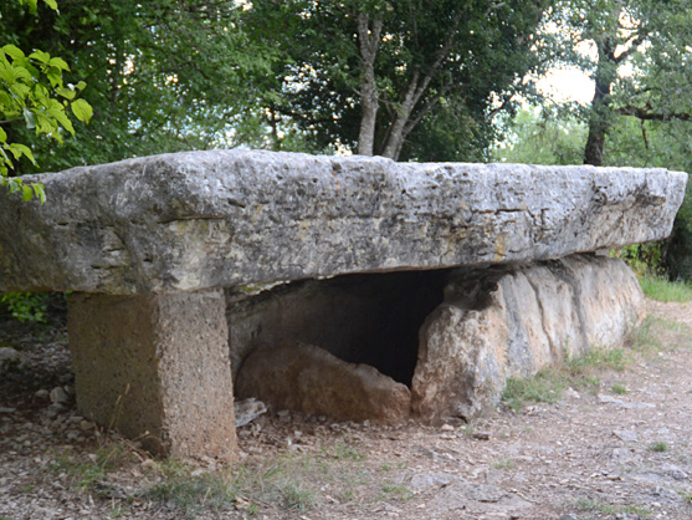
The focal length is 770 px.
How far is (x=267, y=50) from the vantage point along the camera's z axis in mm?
7641

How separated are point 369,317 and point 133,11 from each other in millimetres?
3179

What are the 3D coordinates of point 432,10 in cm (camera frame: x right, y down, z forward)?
(107, -306, 947)

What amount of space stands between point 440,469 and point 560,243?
7.27 feet

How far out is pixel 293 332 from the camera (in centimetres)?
611

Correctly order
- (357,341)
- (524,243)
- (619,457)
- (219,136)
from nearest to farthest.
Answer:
(619,457) < (524,243) < (357,341) < (219,136)

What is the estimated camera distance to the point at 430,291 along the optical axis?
22.2ft

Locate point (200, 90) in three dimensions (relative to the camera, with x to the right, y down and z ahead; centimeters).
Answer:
(-135, -157, 727)

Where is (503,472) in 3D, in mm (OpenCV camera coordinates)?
(864, 1160, 4174)

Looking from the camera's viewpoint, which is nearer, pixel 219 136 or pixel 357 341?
pixel 357 341

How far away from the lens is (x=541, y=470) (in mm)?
4179

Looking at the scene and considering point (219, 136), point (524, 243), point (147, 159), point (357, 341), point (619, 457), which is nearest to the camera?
point (147, 159)

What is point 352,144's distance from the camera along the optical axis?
10435 millimetres

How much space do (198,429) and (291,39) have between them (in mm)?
6041

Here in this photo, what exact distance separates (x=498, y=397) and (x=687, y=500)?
1.74 m

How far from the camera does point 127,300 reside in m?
4.24

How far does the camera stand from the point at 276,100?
7969 millimetres

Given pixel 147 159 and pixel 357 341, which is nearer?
pixel 147 159

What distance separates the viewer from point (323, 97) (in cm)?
1020

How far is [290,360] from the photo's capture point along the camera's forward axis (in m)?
5.43

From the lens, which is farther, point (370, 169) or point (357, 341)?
point (357, 341)

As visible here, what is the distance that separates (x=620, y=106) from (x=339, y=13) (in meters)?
5.18

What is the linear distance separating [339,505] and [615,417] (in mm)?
2326
